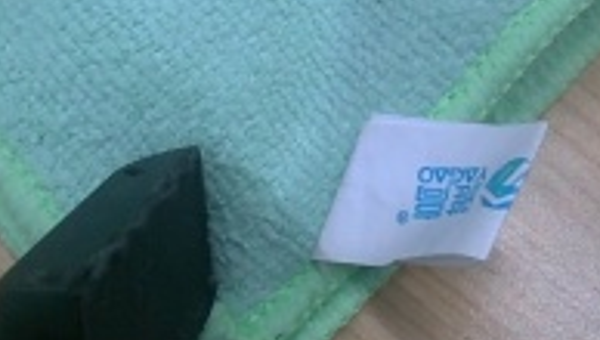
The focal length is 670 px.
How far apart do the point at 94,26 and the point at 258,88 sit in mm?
28

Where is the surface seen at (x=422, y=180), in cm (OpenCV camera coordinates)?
(1.8, 0.2, 9.5)

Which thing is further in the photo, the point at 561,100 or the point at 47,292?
the point at 561,100

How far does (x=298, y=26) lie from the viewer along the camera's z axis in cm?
9.7

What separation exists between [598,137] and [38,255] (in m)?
0.085

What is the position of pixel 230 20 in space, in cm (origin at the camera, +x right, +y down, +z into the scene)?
(-1.0, -2.2, 10.0)

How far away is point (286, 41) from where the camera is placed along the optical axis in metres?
0.097

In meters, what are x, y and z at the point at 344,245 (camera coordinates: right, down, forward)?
(0.006, 0.010, 0.091)

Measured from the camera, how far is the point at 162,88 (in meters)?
0.100

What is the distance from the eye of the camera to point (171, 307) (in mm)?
81

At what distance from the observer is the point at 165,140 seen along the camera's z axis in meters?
0.098

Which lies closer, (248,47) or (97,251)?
(97,251)

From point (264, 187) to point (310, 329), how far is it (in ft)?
0.086

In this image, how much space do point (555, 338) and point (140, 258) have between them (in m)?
0.062

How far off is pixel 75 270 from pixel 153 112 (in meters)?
0.037

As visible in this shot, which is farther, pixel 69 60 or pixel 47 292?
pixel 69 60

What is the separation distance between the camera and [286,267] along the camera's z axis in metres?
0.091

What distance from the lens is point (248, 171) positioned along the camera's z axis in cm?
9.2

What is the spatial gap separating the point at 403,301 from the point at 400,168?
0.023 meters

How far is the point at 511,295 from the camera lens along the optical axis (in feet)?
0.332

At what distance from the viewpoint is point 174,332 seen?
0.082 meters
